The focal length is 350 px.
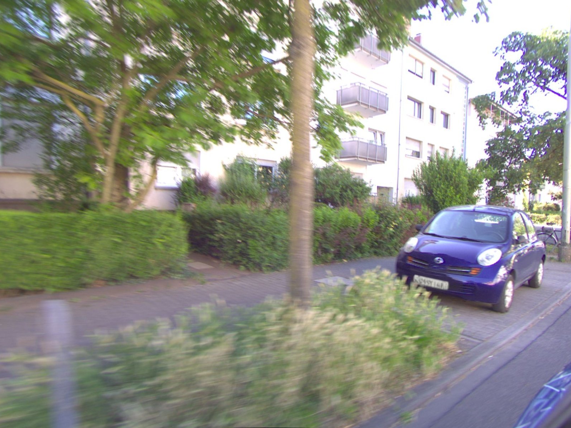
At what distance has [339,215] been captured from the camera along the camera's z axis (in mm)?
8694

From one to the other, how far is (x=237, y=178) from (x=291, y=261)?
5.72 metres

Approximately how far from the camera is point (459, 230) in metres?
7.23

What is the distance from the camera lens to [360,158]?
19.3 metres

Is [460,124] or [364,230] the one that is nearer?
[364,230]

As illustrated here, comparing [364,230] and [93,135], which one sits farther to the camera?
[364,230]

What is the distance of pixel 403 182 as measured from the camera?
2441 cm

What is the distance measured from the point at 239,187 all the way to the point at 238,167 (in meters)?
1.83

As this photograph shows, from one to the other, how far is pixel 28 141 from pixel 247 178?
6.75 metres

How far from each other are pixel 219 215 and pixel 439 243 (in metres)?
4.66

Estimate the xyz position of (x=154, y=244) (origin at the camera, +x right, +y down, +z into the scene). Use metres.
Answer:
(-2.03, 0.46, 5.41)

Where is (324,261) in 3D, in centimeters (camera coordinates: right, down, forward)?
(90, 108, 836)

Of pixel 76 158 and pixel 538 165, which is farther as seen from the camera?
pixel 538 165

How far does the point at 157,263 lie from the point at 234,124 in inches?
94.9

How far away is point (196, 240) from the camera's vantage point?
30.0 ft

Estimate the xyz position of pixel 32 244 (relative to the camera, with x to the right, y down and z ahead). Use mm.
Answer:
(-3130, 366, 4265)

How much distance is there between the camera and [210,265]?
7158mm

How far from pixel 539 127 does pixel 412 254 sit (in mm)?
9577

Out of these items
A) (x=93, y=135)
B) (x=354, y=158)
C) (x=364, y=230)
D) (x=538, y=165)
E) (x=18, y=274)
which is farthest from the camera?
(x=354, y=158)

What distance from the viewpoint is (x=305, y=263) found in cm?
802

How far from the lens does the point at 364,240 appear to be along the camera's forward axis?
933 centimetres

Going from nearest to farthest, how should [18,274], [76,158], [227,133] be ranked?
[18,274] < [227,133] < [76,158]

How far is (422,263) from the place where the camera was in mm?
5711
